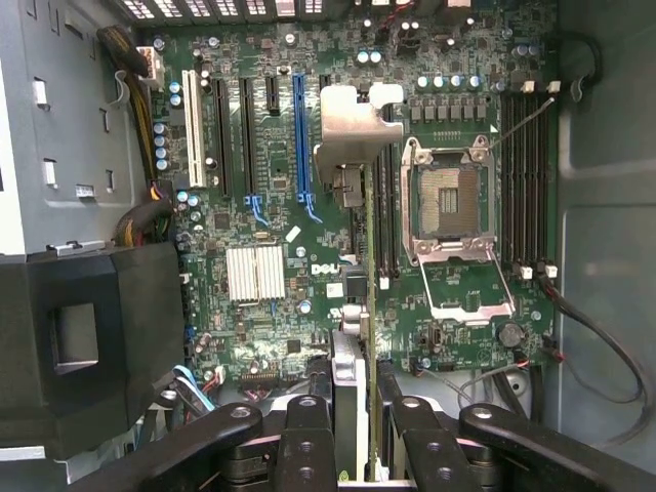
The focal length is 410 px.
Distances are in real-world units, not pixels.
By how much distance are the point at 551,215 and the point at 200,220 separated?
285mm

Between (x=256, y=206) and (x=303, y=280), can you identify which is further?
(x=303, y=280)

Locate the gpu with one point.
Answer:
(367, 256)

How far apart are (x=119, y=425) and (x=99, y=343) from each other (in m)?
0.05

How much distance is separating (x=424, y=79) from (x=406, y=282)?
160 millimetres

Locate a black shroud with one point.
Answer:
[83, 328]

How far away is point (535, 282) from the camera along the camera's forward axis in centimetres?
33.6

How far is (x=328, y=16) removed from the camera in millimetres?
306

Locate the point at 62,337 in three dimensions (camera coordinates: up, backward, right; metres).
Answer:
(-0.042, -0.194, -0.128)

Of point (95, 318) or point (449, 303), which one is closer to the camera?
point (95, 318)

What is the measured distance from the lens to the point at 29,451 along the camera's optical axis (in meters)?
0.20

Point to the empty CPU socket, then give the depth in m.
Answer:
(451, 204), 0.325 m

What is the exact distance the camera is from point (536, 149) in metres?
0.32

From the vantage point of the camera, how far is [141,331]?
235 mm

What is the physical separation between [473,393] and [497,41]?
297 millimetres

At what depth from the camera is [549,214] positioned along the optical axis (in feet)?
1.08

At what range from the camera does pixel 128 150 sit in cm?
28.6

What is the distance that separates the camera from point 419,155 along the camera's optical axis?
317mm

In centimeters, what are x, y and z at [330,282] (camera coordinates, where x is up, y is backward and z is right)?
(-2.5, -33.0, 0.3)

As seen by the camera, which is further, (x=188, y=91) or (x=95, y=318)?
(x=188, y=91)
